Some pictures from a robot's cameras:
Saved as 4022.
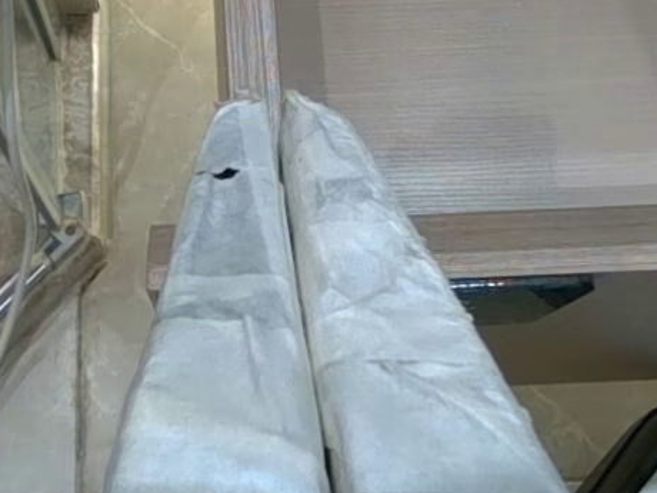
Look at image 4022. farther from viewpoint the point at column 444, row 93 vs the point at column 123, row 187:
the point at column 123, row 187
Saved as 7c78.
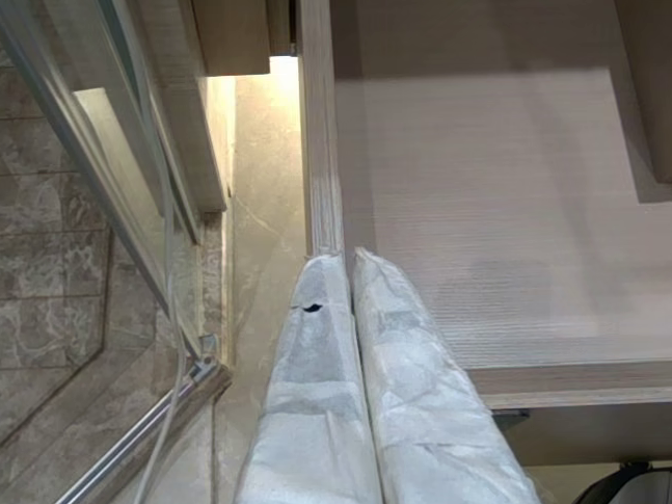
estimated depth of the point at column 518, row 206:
0.33 m
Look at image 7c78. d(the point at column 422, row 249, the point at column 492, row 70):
0.11 m
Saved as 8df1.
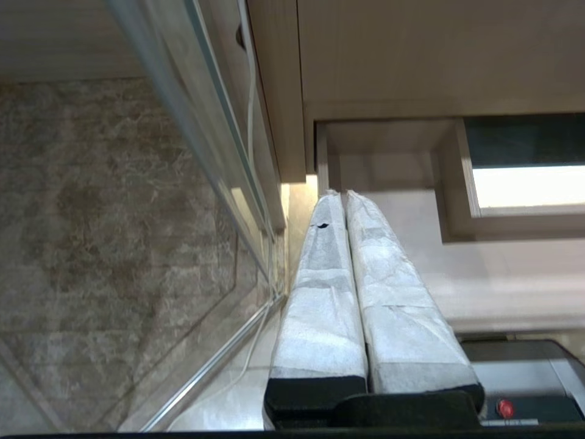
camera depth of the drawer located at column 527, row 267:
0.49 m
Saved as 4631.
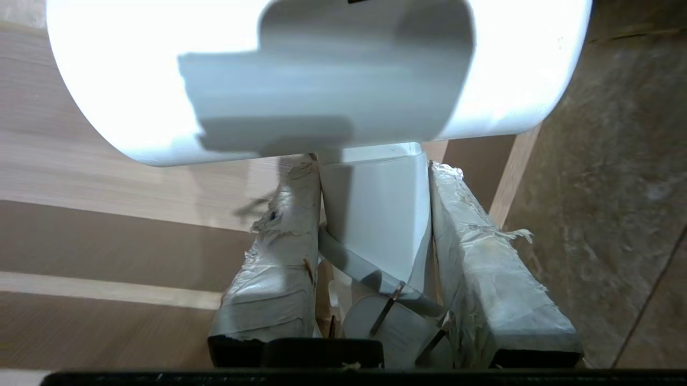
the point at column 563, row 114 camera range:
0.34 m
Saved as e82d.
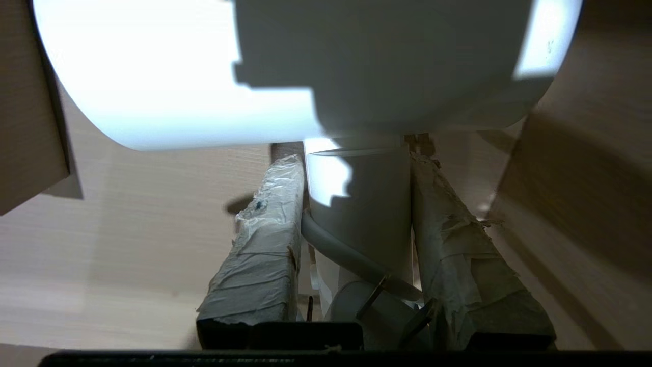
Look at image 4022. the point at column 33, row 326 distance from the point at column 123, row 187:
0.08 m
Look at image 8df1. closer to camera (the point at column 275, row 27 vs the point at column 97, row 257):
the point at column 275, row 27
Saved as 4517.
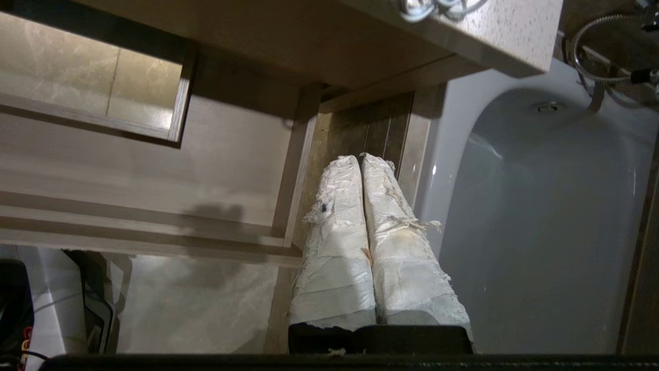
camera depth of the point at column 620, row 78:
0.60 m
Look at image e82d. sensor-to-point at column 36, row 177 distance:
0.17 m
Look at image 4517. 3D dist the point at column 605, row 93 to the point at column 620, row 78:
0.05 m
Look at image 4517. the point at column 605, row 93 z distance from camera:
0.59 m
